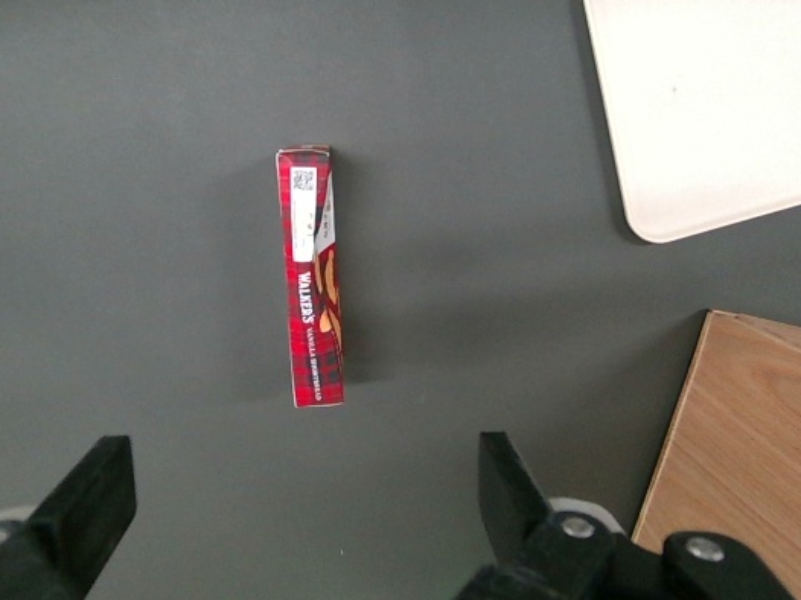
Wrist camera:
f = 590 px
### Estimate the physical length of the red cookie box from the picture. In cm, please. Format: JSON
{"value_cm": 21.2}

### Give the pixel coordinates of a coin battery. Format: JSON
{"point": null}

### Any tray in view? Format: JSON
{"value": true}

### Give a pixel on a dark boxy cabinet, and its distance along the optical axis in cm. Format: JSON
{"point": null, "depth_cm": null}

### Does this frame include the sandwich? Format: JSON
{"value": false}

